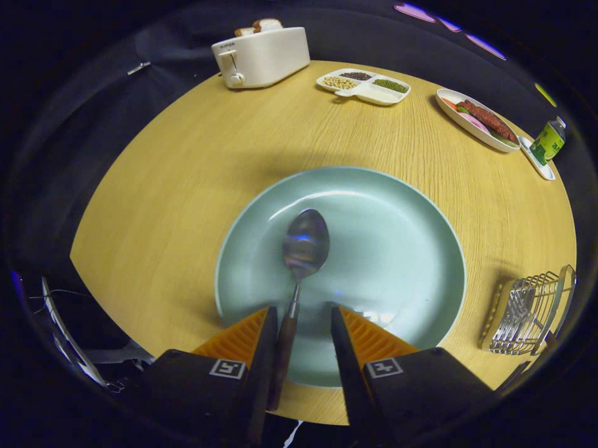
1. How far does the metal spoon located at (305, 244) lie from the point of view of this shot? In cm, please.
I'd estimate 16.4 cm.
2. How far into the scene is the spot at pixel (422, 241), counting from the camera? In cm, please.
15.9 cm.
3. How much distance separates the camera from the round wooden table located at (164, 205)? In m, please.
Maybe 0.228 m.
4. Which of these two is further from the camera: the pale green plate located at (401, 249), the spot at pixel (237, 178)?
The spot at pixel (237, 178) sits farther back.
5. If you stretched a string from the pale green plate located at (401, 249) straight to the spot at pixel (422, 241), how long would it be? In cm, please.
Estimated: 2.3 cm.
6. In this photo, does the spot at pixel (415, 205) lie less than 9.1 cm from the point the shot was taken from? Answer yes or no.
no
